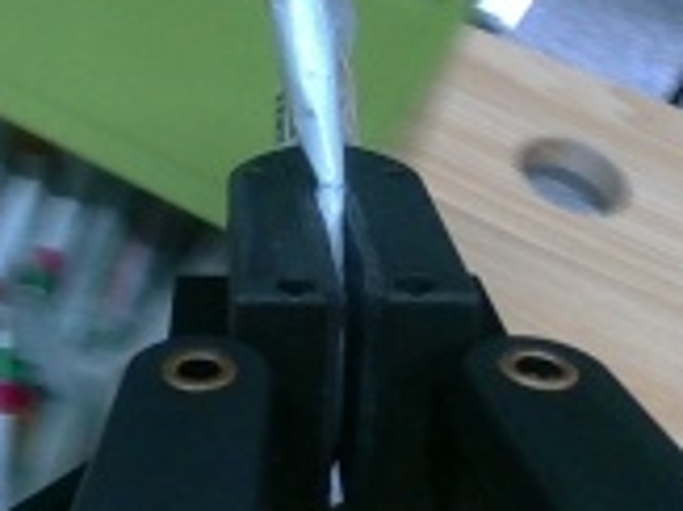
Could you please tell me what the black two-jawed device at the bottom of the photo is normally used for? Gripping and holding objects
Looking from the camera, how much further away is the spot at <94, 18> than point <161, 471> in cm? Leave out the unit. 16
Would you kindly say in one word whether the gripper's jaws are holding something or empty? Holding
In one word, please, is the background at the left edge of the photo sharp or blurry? Blurry
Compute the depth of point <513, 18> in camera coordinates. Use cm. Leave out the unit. 165
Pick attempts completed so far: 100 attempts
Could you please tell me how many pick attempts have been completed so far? 100 attempts
